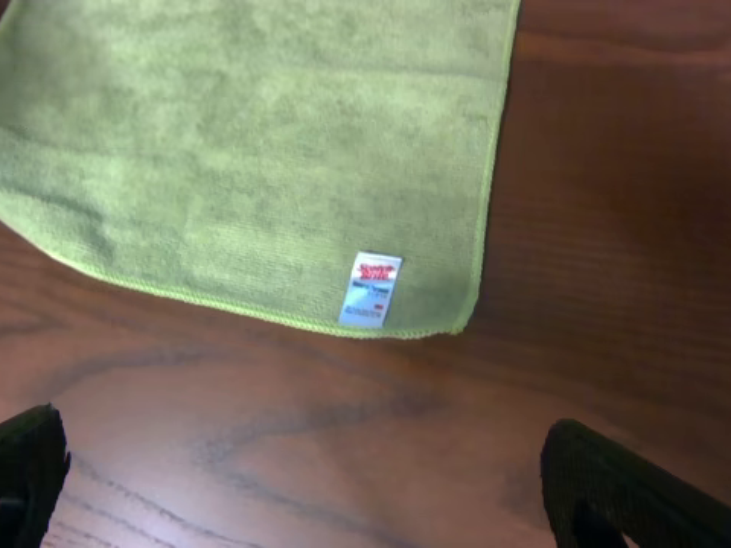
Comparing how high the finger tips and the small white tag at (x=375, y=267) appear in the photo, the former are lower.
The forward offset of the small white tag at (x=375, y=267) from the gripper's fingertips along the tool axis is 14 cm.
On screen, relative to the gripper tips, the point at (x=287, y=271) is higher.
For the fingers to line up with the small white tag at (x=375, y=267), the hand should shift 3 cm right.
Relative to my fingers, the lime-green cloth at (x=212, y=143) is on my left.
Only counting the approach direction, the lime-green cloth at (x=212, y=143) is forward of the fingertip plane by 20 cm.
